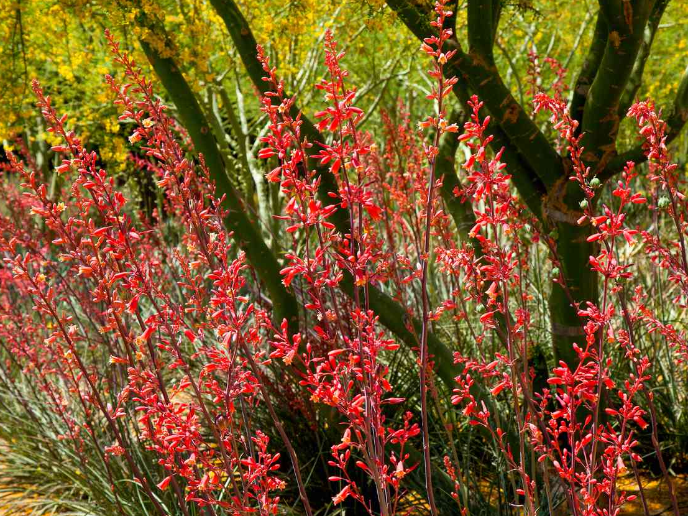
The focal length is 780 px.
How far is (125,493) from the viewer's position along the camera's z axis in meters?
3.76

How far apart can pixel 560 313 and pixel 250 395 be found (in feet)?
5.77

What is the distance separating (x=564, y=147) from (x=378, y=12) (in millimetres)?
1130

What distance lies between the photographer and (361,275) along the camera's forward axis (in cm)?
165

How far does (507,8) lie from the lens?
5.30 metres

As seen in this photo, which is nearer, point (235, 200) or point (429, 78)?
point (235, 200)

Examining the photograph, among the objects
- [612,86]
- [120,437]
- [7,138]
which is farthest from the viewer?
[7,138]

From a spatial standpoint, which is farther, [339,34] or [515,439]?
[339,34]

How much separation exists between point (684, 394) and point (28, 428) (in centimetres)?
401

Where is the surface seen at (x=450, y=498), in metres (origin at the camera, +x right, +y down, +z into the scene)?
(0.45, 1.01, 3.24)

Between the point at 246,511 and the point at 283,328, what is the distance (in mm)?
399

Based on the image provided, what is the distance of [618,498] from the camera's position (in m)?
1.70

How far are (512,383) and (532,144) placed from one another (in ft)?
5.84

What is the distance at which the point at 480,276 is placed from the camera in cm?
211

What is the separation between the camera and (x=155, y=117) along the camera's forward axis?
1911 mm

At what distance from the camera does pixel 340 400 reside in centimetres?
156

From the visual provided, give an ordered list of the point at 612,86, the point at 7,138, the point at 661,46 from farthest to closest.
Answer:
the point at 661,46, the point at 7,138, the point at 612,86

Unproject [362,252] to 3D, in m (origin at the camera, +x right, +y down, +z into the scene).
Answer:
(0.04, -0.01, 1.72)

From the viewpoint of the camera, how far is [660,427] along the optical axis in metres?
4.23

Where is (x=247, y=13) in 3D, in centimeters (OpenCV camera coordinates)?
(-82, -208, 668)

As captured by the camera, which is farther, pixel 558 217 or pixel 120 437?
pixel 558 217

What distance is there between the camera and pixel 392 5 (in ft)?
11.6

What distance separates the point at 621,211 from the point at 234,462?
3.58ft
